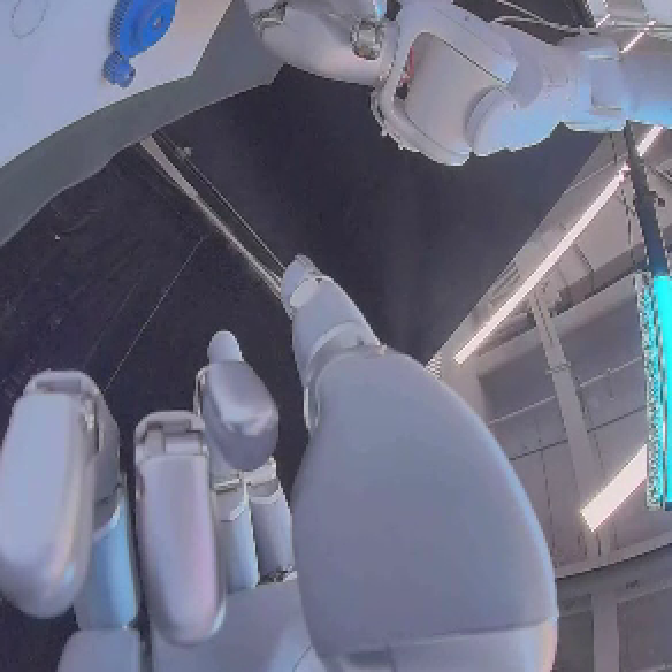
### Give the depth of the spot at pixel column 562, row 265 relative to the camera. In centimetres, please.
about 264.7 cm

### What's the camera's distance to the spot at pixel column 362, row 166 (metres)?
about 1.113 m

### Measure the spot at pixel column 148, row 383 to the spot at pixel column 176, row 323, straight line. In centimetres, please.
about 15.3 cm

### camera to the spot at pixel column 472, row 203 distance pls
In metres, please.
about 1.236 m

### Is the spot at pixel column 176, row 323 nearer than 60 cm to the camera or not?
nope

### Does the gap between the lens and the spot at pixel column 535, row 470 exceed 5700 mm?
nope

